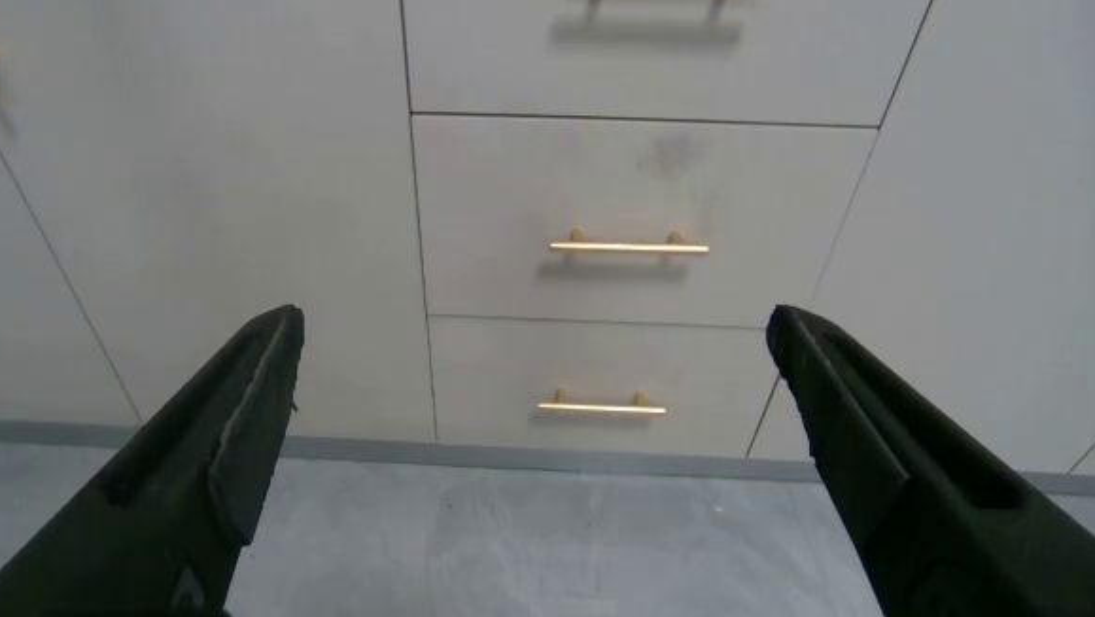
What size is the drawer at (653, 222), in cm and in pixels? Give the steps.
Real size ≈ 39.1 cm
Endpoints: (423, 214), (837, 229)
Size in pixels = √((837 - 423)² + (229 - 214)²) = 414 px
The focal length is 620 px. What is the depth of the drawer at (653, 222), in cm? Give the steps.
Depth = focal length × real size / size in pixels = 620 × 39.1 / 414 = 58.6 cm
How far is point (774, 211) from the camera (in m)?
0.571
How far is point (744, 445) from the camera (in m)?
0.761
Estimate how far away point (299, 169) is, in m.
0.575
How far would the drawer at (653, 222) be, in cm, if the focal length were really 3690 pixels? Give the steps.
Depth = focal length × real size / size in pixels = 3690 × 39.1 / 414 = 348.5 cm
